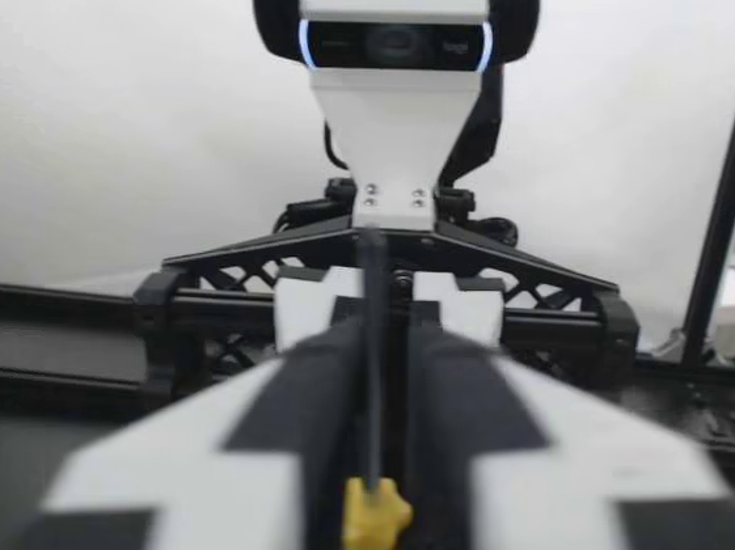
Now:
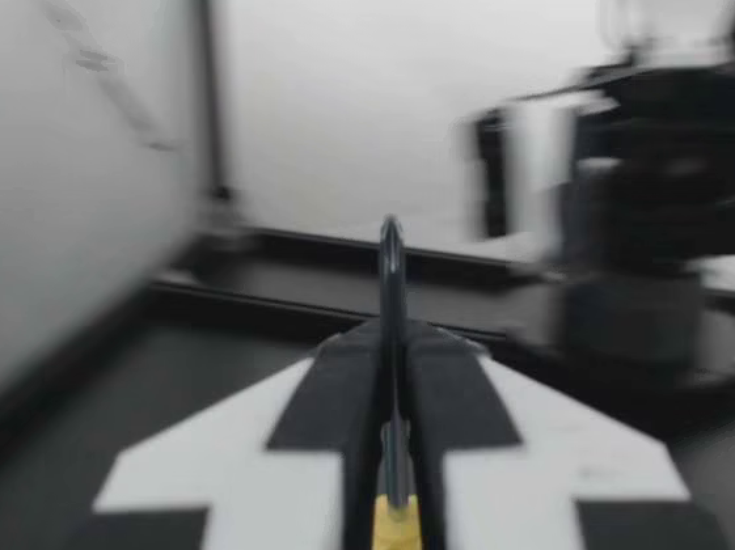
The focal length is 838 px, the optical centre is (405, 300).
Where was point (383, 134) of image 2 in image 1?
[128, 181]
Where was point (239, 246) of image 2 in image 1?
out of view
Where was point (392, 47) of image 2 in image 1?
[134, 91]
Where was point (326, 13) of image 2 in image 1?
[58, 52]
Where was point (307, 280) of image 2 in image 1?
[41, 342]
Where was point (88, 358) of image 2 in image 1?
out of view
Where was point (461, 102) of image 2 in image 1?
[211, 149]
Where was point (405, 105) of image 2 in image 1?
[151, 151]
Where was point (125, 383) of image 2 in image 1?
out of view
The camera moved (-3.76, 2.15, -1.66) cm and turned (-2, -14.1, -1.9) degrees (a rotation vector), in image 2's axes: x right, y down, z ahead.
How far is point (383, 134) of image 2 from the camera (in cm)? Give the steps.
Match in image 1: (128, 181)
Lens distortion: small
Corrected for the turn = (128, 181) rotated by (2, 14.1, 1.9) degrees = (347, 152)
Disparity in x = 347 - 383 = -36 px
Pixels from centre = 347 - 405 = -58 px
Depth = (focal length * move right - pixels from centre * move ahead) / disparity = (838 * (-3.76) - (-58) * (-1.66)) / (-36) = (-3150.88 - 96.28) / (-36) = -3247.16 / (-36) = 90.2 cm
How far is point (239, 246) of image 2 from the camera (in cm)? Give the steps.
Match in image 1: out of view, so can't triangulate
Estimated depth ~ 90.2 cm
